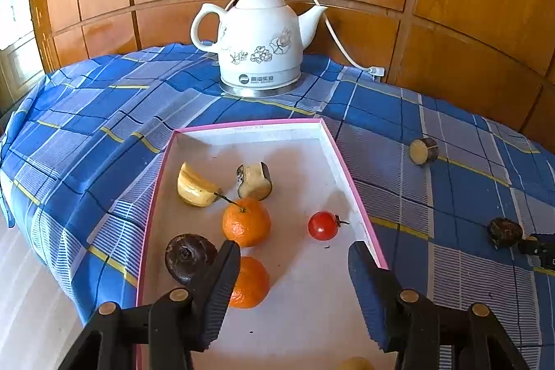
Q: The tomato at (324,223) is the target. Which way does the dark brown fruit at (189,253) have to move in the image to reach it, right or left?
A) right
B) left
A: A
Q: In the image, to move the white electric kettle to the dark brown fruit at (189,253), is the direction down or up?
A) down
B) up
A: A
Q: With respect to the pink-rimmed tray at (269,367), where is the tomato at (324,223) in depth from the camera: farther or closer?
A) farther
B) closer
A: A
